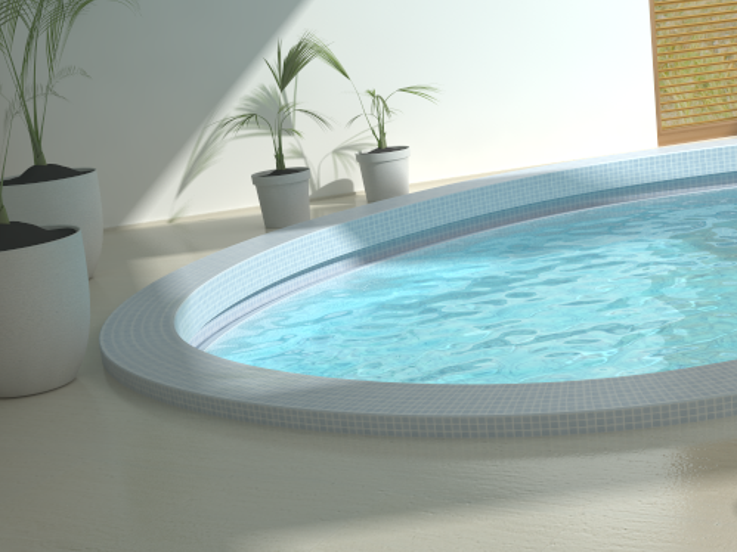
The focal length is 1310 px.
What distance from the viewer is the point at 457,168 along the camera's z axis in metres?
10.5

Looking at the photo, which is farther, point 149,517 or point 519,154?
point 519,154

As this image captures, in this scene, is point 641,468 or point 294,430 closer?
point 641,468

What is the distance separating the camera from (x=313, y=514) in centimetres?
390

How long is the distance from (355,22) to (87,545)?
681 cm

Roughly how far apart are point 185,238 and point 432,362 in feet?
11.0

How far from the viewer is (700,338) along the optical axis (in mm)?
6156

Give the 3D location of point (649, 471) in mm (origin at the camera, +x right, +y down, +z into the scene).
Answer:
(849, 592, 3904)

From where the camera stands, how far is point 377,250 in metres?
8.98

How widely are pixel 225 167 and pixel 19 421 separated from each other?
5006mm

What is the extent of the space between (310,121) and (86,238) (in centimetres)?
273

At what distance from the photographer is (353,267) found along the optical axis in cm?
880

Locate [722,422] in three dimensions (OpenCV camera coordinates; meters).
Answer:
(1.17, 0.48, 4.24)

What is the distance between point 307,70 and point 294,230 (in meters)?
2.04

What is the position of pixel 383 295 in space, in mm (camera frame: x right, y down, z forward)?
(90, 120, 7862)

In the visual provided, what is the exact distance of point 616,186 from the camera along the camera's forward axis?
393 inches

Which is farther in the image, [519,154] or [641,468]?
[519,154]

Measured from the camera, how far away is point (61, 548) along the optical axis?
3.89 m

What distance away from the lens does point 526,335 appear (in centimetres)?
659

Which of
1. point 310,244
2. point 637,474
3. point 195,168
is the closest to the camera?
point 637,474

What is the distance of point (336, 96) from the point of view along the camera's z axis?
10.1 m

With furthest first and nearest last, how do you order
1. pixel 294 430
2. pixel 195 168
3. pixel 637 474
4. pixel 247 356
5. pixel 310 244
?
pixel 195 168
pixel 310 244
pixel 247 356
pixel 294 430
pixel 637 474

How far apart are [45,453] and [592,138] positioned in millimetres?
6848
